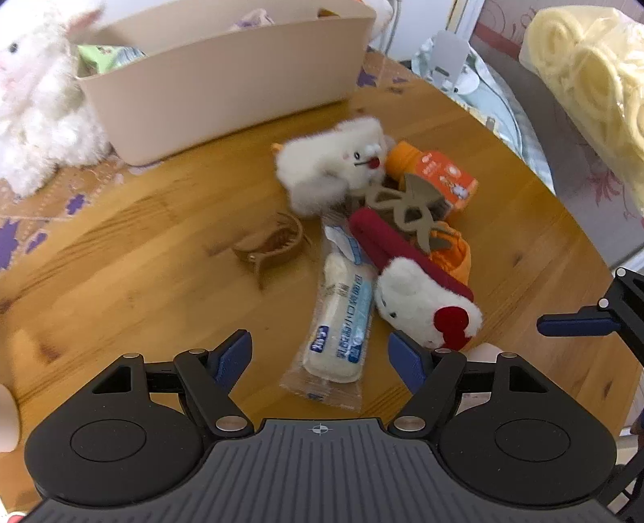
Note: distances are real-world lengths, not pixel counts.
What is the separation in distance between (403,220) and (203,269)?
15.5cm

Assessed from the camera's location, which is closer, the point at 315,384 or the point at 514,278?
the point at 315,384

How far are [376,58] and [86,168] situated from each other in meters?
0.460

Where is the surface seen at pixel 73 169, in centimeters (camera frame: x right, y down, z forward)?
(-29.6, -11.3, 25.8)

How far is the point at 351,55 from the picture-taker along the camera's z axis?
264 millimetres

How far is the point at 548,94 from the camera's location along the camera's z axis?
477mm

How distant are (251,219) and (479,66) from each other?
1.873 feet

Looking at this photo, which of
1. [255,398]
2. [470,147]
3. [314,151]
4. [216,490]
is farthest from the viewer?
[470,147]

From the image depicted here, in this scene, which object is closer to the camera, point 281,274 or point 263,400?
point 263,400

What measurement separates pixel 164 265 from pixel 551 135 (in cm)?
80.0

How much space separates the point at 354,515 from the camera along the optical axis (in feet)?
0.121

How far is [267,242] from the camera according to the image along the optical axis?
21.8cm

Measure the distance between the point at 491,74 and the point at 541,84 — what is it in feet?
0.457

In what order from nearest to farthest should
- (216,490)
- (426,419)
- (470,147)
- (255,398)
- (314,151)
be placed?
1. (216,490)
2. (426,419)
3. (255,398)
4. (314,151)
5. (470,147)

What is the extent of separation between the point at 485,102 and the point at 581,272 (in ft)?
1.248

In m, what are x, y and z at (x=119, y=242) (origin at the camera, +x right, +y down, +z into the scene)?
(-0.179, -0.018, 0.225)

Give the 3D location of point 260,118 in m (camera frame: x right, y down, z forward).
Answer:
(-0.063, -0.149, 0.286)

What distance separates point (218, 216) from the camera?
24.6cm

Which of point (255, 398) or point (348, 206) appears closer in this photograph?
point (255, 398)

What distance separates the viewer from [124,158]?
0.242 meters

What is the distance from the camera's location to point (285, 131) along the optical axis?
0.303 m

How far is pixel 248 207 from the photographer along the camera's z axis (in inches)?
9.94

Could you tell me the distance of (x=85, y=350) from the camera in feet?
0.588
